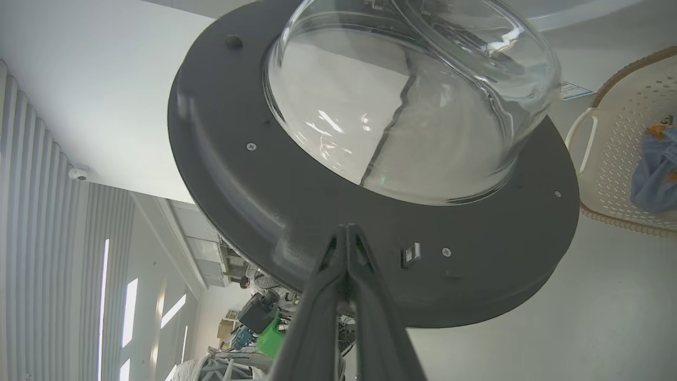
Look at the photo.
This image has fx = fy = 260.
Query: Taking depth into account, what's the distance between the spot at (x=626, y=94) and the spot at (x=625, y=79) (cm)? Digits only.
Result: 2.4
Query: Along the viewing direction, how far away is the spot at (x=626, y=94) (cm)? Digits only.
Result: 36.3
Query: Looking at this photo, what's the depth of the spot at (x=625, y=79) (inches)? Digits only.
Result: 14.0
